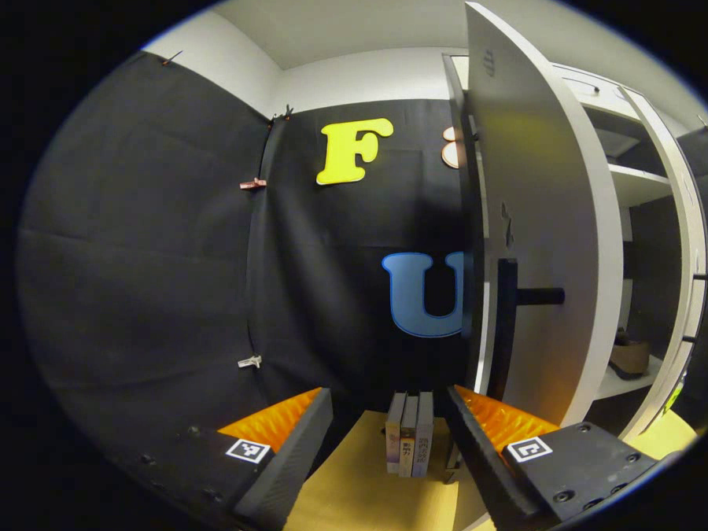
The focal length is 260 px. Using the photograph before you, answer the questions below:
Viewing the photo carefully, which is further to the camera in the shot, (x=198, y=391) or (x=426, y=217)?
(x=426, y=217)

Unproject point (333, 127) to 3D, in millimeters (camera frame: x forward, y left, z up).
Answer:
(852, 102, 616)

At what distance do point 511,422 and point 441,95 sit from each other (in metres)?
1.17

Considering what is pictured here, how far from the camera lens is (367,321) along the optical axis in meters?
0.81

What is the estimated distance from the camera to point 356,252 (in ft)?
2.70

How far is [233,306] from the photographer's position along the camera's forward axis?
0.74 m

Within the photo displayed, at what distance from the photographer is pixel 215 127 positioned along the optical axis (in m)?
0.62

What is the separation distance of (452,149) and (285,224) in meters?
0.66

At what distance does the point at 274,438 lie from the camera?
0.256 feet

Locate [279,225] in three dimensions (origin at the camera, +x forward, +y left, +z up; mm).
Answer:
(850, 264, 159)

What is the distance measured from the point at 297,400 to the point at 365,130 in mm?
978

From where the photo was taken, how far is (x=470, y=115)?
305 millimetres

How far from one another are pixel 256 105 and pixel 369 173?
678mm

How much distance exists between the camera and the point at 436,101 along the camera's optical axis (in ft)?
2.56

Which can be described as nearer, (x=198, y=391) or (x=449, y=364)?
(x=198, y=391)

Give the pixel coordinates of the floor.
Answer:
[358,490]

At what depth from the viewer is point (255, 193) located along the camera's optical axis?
845 mm

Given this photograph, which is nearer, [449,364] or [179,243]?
[179,243]
